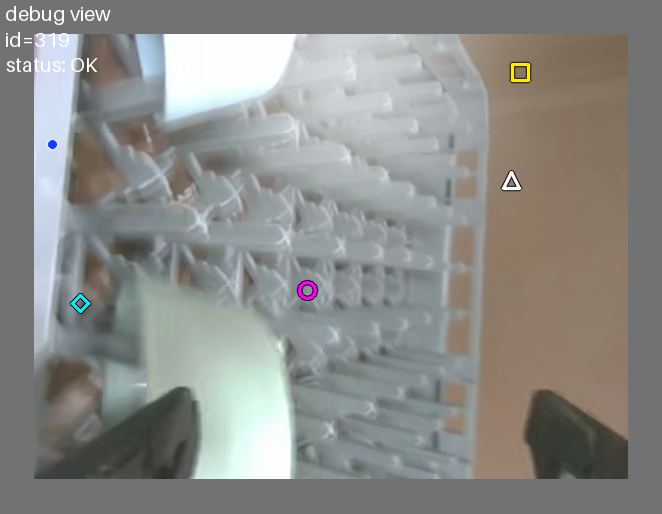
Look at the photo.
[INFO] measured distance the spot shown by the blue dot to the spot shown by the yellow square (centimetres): 64.1
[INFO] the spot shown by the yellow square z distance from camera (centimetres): 60.9
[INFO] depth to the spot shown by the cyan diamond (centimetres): 21.3
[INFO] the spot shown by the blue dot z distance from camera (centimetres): 11.8
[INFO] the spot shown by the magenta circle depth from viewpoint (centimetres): 36.3
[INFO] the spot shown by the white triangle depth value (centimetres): 66.5
